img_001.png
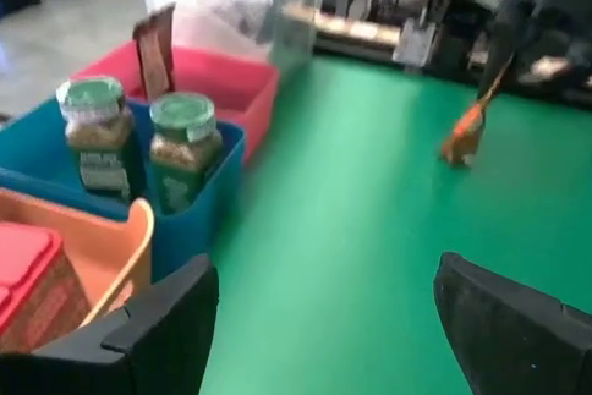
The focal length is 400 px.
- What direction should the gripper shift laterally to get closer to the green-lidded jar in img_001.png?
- Left.
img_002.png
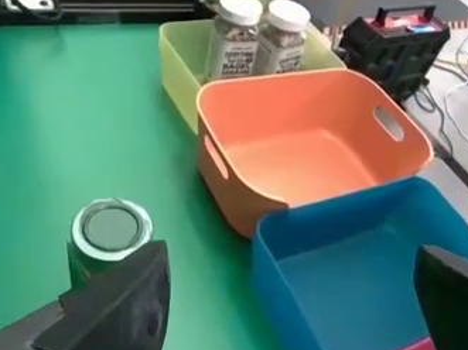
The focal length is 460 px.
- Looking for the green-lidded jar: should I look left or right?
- Left.
